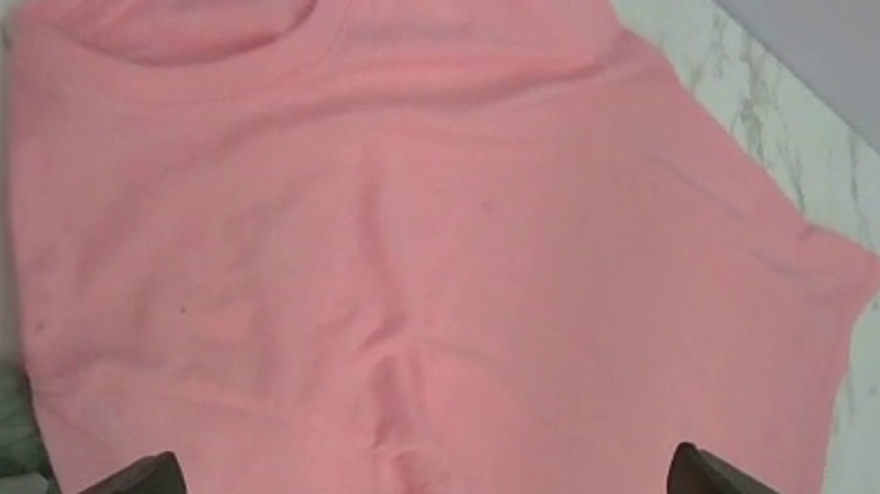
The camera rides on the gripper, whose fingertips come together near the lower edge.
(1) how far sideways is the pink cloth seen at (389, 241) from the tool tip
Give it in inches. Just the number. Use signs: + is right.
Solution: -0.7
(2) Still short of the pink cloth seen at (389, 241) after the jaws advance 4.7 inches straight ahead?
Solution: yes
